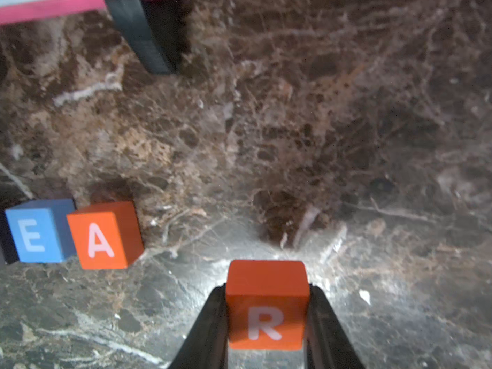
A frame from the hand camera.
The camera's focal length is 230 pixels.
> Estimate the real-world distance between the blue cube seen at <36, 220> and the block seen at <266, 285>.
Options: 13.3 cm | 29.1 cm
13.3 cm
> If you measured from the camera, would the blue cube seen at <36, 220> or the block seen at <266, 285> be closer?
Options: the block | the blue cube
the block
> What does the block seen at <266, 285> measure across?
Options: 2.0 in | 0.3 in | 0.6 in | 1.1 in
1.1 in
